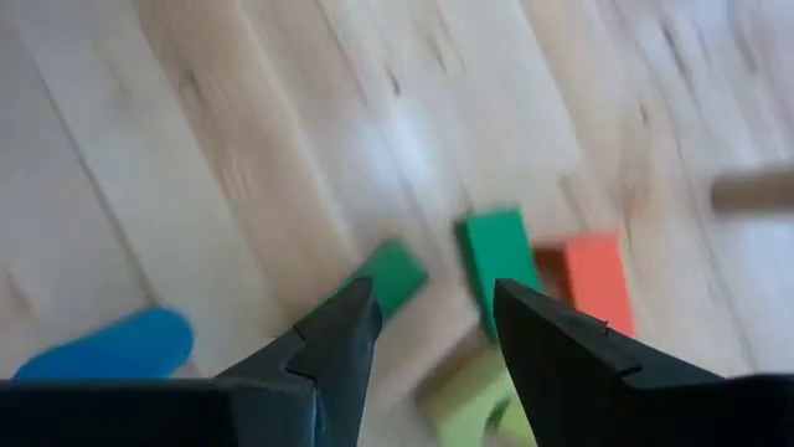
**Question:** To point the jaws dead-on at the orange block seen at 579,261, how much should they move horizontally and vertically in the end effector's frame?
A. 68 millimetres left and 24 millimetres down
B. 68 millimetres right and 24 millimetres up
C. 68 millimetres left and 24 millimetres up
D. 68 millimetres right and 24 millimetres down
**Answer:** D.

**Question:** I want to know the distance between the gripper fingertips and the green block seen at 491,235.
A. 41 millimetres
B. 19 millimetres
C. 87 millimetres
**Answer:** C.

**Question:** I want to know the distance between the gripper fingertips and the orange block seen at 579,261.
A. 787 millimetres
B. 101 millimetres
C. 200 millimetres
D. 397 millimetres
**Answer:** B.

